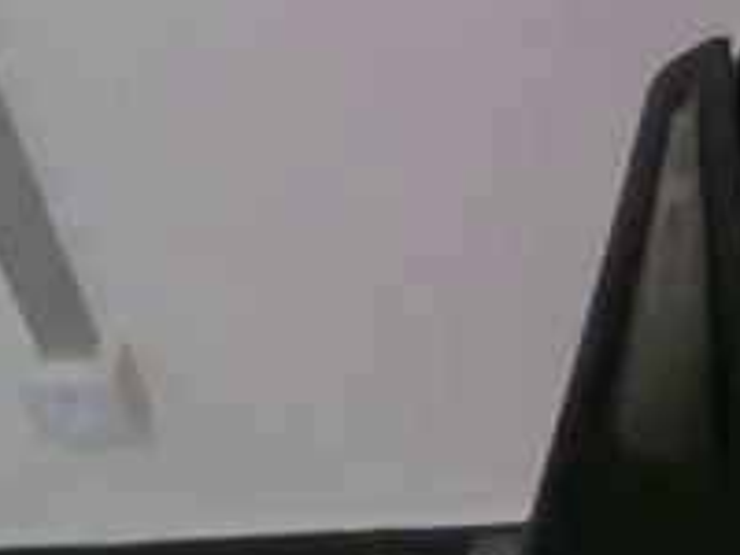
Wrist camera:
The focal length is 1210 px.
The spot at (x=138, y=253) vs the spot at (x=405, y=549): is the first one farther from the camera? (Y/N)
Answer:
N
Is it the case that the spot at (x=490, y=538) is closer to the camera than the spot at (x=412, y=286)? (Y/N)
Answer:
N
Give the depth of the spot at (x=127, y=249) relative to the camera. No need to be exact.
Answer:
92 centimeters
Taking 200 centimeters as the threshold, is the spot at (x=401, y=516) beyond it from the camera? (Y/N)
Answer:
N
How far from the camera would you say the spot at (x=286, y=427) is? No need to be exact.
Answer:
106 centimeters
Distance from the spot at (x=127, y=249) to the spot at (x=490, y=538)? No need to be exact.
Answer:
44 centimeters
